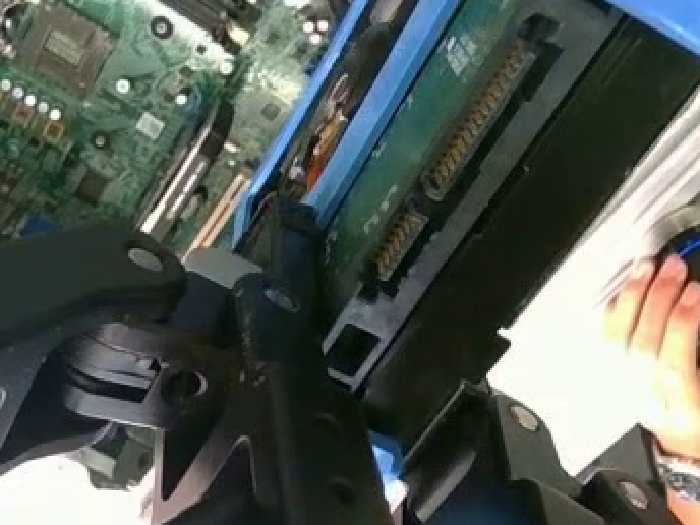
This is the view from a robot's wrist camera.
distance from point (684,7) to point (377,216)?
A) 2.4 cm B) 5.0 cm
=> B
distance from point (430,139) to point (92,129)?
A) 37.1 cm B) 154.8 cm C) 75.8 cm D) 316.3 cm
=> A
distance from point (74,13) to point (434,515)?
A) 37.3 cm B) 25.3 cm
=> A
Depth-wise, which is further back, point (92,129) or point (440,438)?
A) point (440,438) B) point (92,129)
=> B
What distance is point (434,515) from the camera at?
A) 12.2 cm B) 24.3 cm
=> A
is point (430,139) nearer to camera compared to point (74,13)
A) No B) Yes
=> B
Work out how far point (684,7) is from the camera's viewpoint.
A) 19.9 cm B) 9.9 cm C) 79.4 cm D) 39.7 cm
=> B
